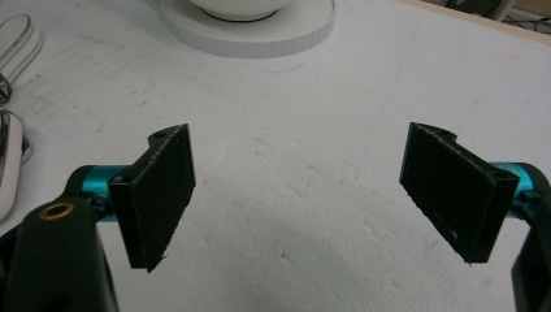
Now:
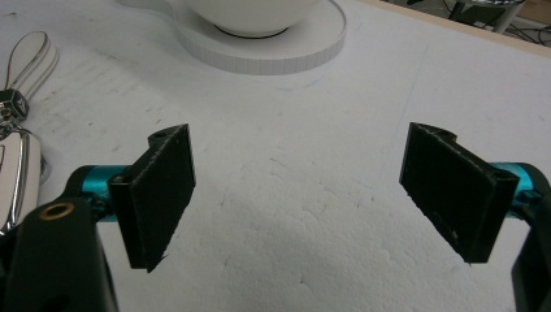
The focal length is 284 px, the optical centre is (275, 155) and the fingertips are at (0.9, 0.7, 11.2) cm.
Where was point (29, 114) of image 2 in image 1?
[12, 97]
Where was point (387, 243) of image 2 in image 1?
[369, 219]
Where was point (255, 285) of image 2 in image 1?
[236, 259]
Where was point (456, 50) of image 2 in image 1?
[446, 34]
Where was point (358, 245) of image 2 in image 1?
[339, 220]
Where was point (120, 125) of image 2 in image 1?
[104, 107]
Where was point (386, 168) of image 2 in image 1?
[371, 147]
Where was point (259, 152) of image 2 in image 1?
[244, 133]
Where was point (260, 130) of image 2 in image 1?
[246, 111]
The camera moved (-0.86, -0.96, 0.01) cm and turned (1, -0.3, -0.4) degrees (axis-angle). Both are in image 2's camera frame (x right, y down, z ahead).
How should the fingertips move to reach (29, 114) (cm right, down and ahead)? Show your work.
Match in image 1: (12, 97)
Lens distortion: small
Without the rotation = (12, 97) rotated by (-1, 0.3, 0.4) degrees = (16, 101)
Disparity in x = 16 - 29 = -13 px
Pixels from centre = 16 - 275 = -259 px
Depth = (focal length * move right - pixels from centre * move ahead) / disparity = (284 * (-0.86) - (-259) * 0.01) / (-13) = (-244.24 - (-2.59)) / (-13) = -241.65 / (-13) = 18.6 cm
Right of the camera: about -16.3 cm
Down from the camera: about -2.7 cm
From the fingertips = (right, down, depth) - fingertips = (-16.3, -2.7, 18.6) - (0.9, 0.7, 11.2) = (-17.2, -3.4, 7.4) cm
Between the fingers? no
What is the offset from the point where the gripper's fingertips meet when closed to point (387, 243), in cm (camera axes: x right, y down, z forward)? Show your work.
Match in image 1: (369, 219)
Lens distortion: small
Without the rotation = (369, 219) rotated by (-1, 0.3, 0.4) degrees = (371, 225)
Disparity in y = 225 - 243 = -18 px
Pixels from centre = 225 - 155 = 70 px
Depth = (focal length * move down - pixels from centre * move ahead) / disparity = (284 * (-0.96) - 70 * 0.01) / (-18) = (-272.64 - 0.7) / (-18) = -273.34 / (-18) = 15.2 cm
Right of the camera = (x - centre x) * depth / focal length = (387 - 275) * 15.2 / 284 = 6.0 cm
Down from the camera = (y - centre y) * depth / focal length = (243 - 155) * 15.2 / 284 = 4.7 cm
From the fingertips = (right, down, depth) - fingertips = (6.0, 4.7, 15.2) - (0.9, 0.7, 11.2) = (5.1, 4.0, 4.0) cm
Between the fingers? no
